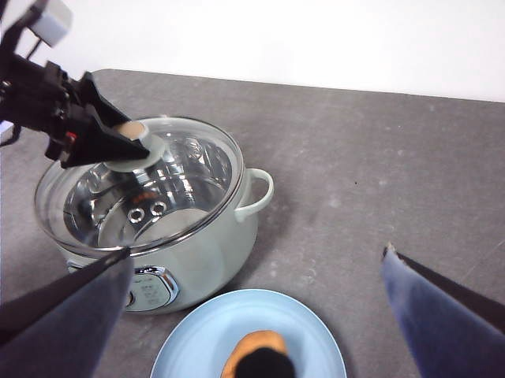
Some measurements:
* **jaw alignment to the potato at (246,346):** Left 1.1 cm and down 19.7 cm
* **hand lateral shift for the lid at (170,185):** Left 13.2 cm
* **Vertical gripper aim correction toward the plate at (190,346) (wrist cam):** Down
* **the steamer at (214,245) lateral displacement relative to the gripper:** Left 4.8 cm
* **the plate at (190,346) lateral offset relative to the gripper:** Left 7.6 cm
* **the steamer at (214,245) approach depth from the jaw tips:** 22.2 cm
